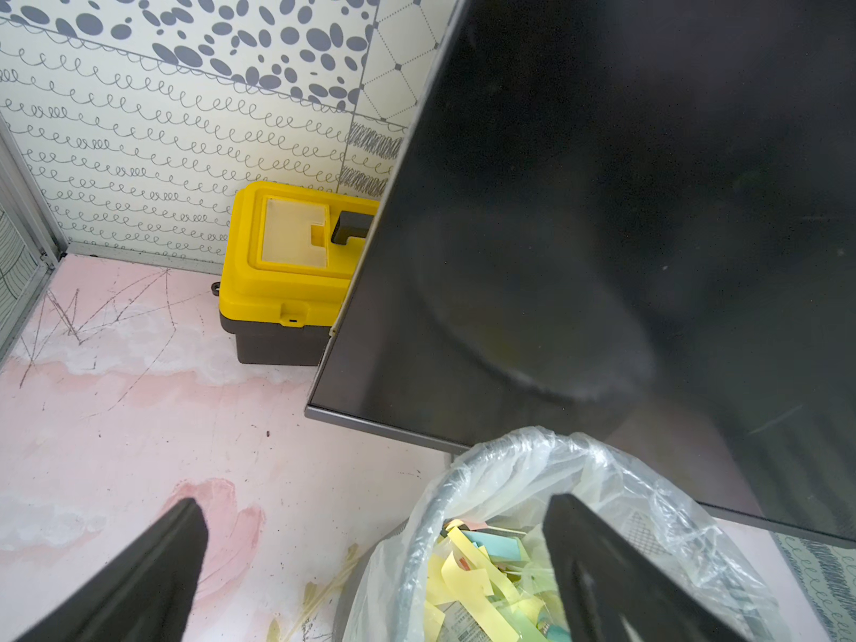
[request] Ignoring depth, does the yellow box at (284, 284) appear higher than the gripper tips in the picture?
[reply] Yes.
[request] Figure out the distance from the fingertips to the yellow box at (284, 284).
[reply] Roughly 29.6 centimeters.
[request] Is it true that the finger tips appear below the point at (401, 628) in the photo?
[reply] No.
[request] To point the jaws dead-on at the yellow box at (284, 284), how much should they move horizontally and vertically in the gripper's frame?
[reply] Left by 9.3 centimeters; down by 5.3 centimeters.
